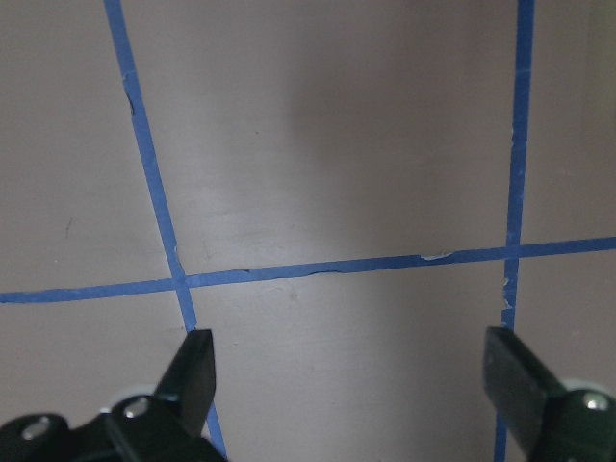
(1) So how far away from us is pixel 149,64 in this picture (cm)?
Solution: The camera is 27.8 centimeters from pixel 149,64.
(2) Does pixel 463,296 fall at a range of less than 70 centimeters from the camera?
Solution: yep
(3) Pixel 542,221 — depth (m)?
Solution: Roughly 0.310 meters.
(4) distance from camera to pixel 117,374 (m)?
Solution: Roughly 0.363 meters from the viewpoint.
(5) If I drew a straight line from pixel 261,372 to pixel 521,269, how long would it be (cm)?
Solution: 21.2 centimeters or so.
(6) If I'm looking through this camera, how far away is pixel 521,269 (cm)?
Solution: Depth: 32.3 centimeters.
